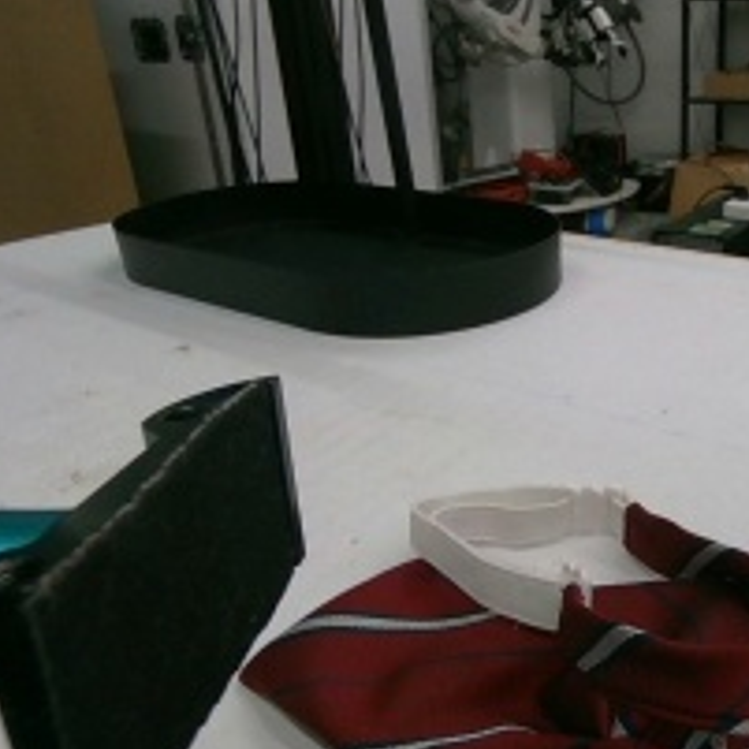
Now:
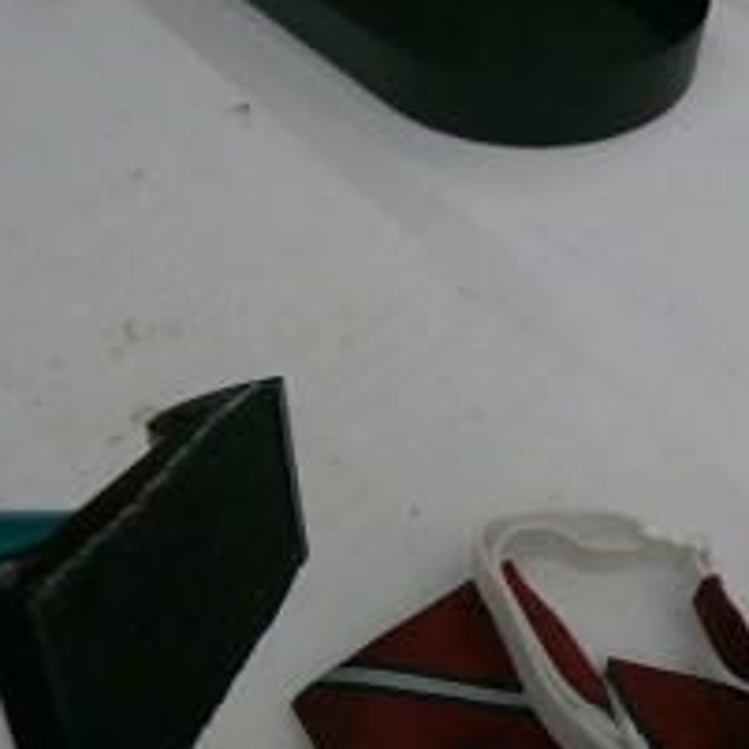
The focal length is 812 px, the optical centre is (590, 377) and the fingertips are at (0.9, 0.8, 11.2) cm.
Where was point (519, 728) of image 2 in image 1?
[470, 632]
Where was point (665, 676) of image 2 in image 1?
[606, 587]
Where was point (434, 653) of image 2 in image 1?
[383, 604]
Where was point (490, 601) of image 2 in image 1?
[432, 555]
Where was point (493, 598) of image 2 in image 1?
[436, 546]
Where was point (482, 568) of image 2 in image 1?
[423, 531]
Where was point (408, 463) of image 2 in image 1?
[346, 512]
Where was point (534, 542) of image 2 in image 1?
[469, 523]
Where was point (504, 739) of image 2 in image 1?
[458, 639]
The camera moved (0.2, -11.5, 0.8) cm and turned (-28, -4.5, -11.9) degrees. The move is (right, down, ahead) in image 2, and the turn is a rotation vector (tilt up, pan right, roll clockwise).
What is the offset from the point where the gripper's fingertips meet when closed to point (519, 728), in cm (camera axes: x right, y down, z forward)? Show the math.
Match in image 1: (470, 632)
Lens distortion: small
Corrected for the turn = (470, 632) rotated by (28, 4.5, 11.9) degrees = (530, 205)
Parallax in y = 205 - 728 = -523 px
Pixels from centre = 205 - 377 = -172 px
Depth = (focal length * move down - pixels from centre * move ahead) / parallax = (812 * (-11.5) - (-172) * 0.8) / (-523) = (-9338 - (-137.6)) / (-523) = -9200.4 / (-523) = 17.6 cm
Right of the camera = (x - centre x) * depth / focal length = (519 - 590) * 17.6 / 812 = -1.5 cm
Down from the camera = (y - centre y) * depth / focal length = (728 - 377) * 17.6 / 812 = 7.6 cm
Offset = (right, down, depth) - fingertips = (-1.5, 7.6, 17.6) - (0.9, 0.8, 11.2) = (-2.4, 6.8, 6.4) cm
Between the fingers? no
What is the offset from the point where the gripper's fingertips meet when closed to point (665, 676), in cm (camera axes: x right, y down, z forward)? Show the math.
Match in image 1: (606, 587)
Lens distortion: small
Corrected for the turn = (606, 587) rotated by (28, 4.5, 11.9) degrees = (669, 190)
Parallax in y = 190 - 676 = -486 px
Pixels from centre = 190 - 377 = -187 px
Depth = (focal length * move down - pixels from centre * move ahead) / parallax = (812 * (-11.5) - (-187) * 0.8) / (-486) = (-9338 - (-149.6)) / (-486) = -9188.4 / (-486) = 18.9 cm
Right of the camera = (x - centre x) * depth / focal length = (665 - 590) * 18.9 / 812 = 1.7 cm
Down from the camera = (y - centre y) * depth / focal length = (676 - 377) * 18.9 / 812 = 7.0 cm
Offset = (right, down, depth) - fingertips = (1.7, 7.0, 18.9) - (0.9, 0.8, 11.2) = (0.8, 6.2, 7.7) cm
Between the fingers? no
